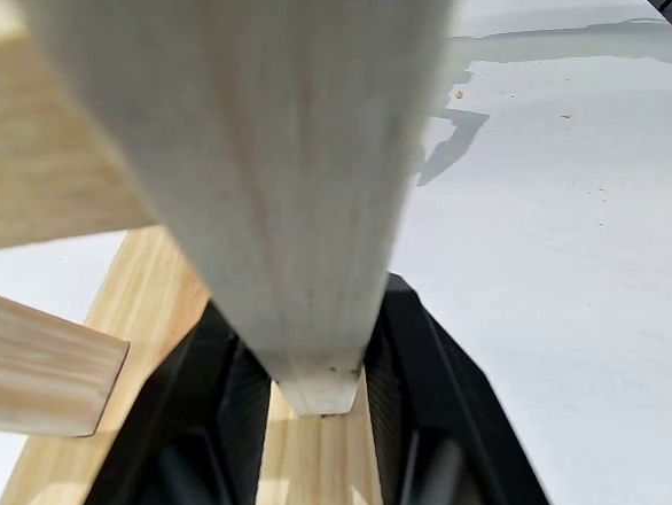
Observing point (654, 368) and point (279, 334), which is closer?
point (279, 334)

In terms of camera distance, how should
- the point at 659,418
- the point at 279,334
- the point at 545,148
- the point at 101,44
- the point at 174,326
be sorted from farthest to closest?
the point at 545,148
the point at 174,326
the point at 659,418
the point at 279,334
the point at 101,44

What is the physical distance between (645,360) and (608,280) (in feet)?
0.135

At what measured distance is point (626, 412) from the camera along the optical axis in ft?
0.425

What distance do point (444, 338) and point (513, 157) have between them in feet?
0.719

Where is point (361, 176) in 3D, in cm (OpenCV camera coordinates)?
(0.3, -0.9, 3.9)

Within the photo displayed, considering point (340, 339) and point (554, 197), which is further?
point (554, 197)

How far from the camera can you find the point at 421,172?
0.247 metres

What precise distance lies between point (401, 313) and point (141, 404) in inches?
1.86

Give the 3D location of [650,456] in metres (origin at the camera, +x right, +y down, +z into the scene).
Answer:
(0.112, 0.073, 0.120)

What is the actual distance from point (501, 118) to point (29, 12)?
300mm

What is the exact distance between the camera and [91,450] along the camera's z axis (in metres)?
0.145

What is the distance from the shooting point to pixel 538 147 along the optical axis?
241 mm

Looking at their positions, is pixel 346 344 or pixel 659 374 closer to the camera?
pixel 346 344

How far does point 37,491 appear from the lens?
0.460 feet

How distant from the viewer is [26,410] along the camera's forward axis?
12.6 centimetres

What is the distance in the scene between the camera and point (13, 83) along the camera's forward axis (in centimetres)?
4.3

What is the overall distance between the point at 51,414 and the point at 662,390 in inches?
9.41

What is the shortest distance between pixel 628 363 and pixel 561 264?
54 millimetres

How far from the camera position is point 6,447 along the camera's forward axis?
157mm

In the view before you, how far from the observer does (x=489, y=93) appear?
296 millimetres

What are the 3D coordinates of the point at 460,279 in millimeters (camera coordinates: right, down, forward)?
(66, 14, 182)

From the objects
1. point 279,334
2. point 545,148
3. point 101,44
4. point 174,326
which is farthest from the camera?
point 545,148
